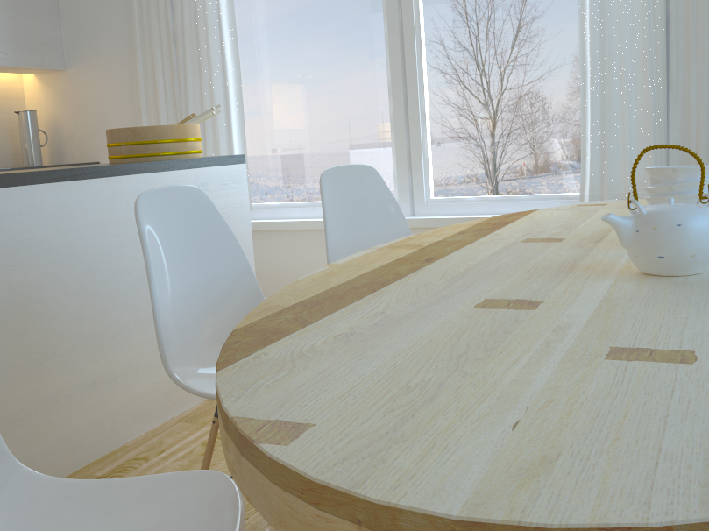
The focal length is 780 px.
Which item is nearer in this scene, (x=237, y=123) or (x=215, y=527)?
(x=215, y=527)

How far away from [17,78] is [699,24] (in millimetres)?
4183

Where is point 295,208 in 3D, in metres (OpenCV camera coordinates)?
(-0.34, -0.34, 4.53)

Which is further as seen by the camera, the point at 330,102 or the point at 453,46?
the point at 330,102

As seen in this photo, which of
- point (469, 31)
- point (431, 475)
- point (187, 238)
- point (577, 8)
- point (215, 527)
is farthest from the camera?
point (469, 31)

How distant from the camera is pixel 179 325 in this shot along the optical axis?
5.75 ft

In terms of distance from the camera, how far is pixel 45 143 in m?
5.10

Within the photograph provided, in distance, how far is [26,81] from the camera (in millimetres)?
5187

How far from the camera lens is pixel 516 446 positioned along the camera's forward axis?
623 mm

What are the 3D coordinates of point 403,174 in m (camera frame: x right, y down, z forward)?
(0.27, -0.49, 4.20)

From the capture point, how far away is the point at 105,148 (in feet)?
16.4

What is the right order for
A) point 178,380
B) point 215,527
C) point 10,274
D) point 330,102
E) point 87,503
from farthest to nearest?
1. point 330,102
2. point 10,274
3. point 178,380
4. point 87,503
5. point 215,527

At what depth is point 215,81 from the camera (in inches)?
175

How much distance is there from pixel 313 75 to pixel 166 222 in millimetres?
2746

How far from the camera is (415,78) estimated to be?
13.4ft

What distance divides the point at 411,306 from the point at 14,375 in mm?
1581

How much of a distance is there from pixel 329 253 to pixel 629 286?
50.9 inches

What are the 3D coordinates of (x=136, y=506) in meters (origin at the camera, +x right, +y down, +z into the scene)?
(-0.33, 0.36, 1.19)

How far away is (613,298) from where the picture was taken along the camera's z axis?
1.11 metres

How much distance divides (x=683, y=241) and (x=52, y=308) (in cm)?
189

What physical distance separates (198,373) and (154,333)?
115 centimetres

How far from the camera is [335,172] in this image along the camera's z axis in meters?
2.48

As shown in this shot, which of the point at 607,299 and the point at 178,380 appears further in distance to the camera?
the point at 178,380
